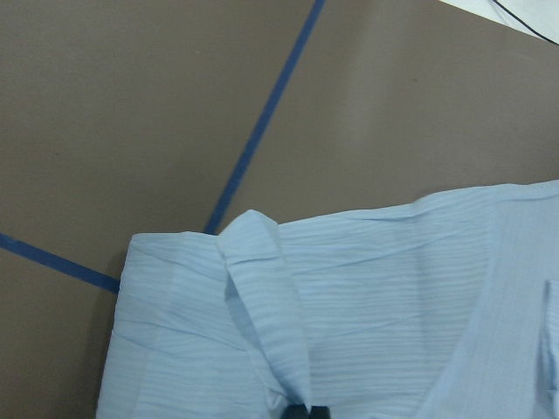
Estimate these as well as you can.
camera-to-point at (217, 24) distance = 399 mm
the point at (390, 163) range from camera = 369 mm
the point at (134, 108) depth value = 357 mm
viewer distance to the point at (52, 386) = 275 mm
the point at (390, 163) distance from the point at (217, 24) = 217 mm
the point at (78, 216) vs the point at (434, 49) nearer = the point at (78, 216)
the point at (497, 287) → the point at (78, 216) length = 345 mm
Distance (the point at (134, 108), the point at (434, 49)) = 306 mm
